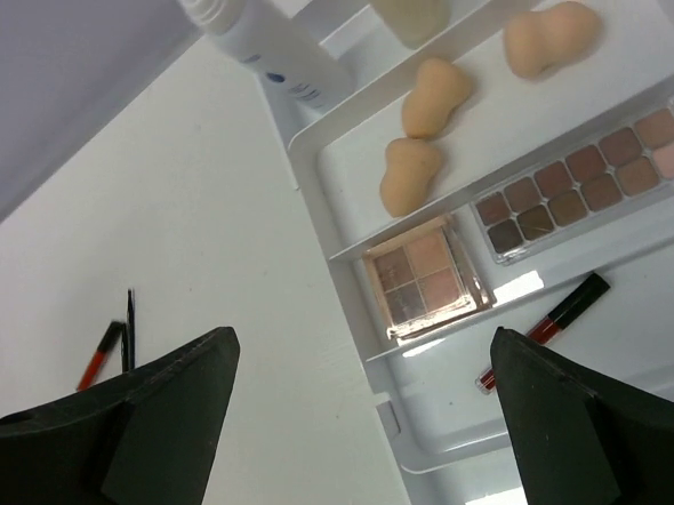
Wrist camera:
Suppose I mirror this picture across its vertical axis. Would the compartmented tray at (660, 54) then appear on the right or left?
left
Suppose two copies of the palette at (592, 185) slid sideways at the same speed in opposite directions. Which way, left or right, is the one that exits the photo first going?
right
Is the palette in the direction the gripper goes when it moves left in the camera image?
no
